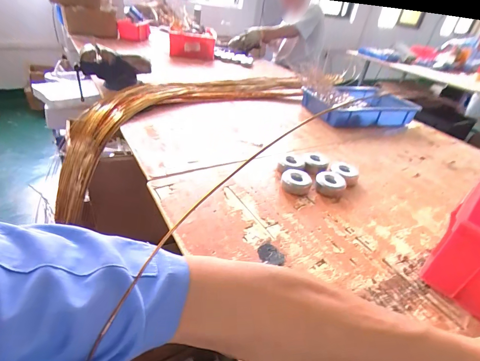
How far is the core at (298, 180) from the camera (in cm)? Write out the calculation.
Edge pixels: (280, 181), (312, 181)
True span ≈ 7.9 cm
Apparent span = 312 − 280 = 32 px
Focal length ≈ 280 px
Depth = focal length × true span / apparent span = 280 × 7.9 / 32 = 69.1 cm
